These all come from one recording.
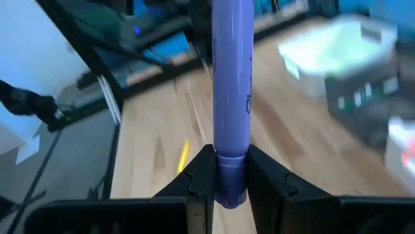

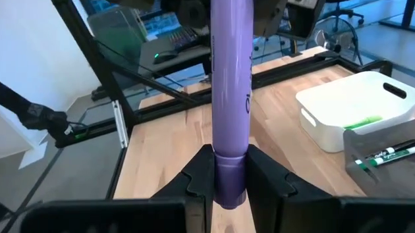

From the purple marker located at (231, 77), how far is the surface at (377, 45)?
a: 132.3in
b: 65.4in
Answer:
a
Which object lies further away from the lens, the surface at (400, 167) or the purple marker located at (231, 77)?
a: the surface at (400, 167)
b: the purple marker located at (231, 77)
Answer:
a
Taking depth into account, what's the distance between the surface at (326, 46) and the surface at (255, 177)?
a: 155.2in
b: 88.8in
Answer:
b
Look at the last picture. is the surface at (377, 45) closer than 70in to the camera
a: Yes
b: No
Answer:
b
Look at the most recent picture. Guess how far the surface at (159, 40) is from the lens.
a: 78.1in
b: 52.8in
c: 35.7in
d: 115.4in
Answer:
b
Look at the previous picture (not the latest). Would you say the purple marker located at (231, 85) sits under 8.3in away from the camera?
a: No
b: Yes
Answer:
b
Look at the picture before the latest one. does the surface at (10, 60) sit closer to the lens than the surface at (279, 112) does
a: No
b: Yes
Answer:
a
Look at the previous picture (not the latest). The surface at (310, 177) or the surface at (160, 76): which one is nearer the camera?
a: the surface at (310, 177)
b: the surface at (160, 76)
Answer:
a
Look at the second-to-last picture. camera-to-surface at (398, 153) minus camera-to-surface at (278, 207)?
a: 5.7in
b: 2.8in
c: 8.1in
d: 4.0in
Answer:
c
